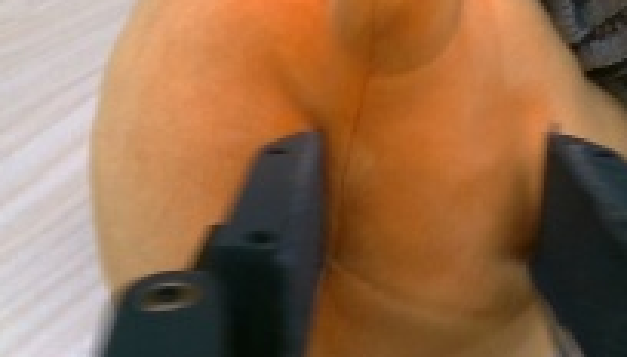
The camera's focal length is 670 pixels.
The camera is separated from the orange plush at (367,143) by 10.3 centimeters.
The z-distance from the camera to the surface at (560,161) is 9.5 centimeters.
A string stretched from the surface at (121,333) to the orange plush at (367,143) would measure 4.9 centimeters.
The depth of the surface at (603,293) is 8.1 centimeters.
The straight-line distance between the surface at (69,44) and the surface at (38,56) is 1.2 centimeters.
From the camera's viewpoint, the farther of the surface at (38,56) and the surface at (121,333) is the surface at (38,56).
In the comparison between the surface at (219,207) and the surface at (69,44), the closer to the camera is the surface at (219,207).
